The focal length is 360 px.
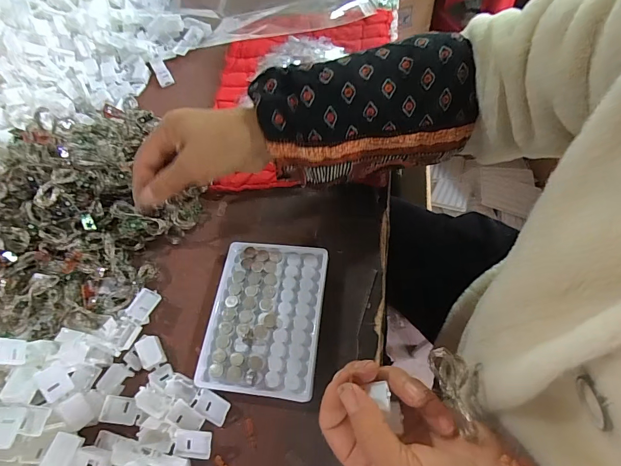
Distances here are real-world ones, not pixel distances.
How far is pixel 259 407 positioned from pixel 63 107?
45.0 cm

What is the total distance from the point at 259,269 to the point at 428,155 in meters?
0.182

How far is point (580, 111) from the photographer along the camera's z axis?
0.240m

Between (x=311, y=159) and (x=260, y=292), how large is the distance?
12.5 centimetres

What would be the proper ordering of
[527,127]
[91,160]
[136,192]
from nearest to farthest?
[527,127]
[136,192]
[91,160]

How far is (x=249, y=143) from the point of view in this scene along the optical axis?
11.35 inches

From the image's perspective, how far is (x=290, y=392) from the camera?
28.4 cm

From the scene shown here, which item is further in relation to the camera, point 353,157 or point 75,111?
point 75,111

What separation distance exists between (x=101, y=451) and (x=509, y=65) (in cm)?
41.5

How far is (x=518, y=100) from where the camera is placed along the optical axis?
26.8 centimetres

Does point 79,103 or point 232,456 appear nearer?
point 232,456

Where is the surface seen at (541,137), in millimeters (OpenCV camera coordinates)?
(175, -72, 275)

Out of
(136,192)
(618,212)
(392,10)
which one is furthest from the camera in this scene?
(392,10)

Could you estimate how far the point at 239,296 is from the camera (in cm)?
32.6

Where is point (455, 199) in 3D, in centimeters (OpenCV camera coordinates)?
(35.3, -8.1, 88.8)

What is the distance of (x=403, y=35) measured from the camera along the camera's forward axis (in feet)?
4.618

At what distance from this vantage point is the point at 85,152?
1.213 ft

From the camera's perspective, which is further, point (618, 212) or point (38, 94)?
point (38, 94)

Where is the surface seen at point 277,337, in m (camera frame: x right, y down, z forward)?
(-0.028, 0.088, 0.306)

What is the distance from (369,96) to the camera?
0.284m

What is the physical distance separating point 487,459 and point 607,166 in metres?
0.179

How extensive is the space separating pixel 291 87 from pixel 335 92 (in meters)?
0.034

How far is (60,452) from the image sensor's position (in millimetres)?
260
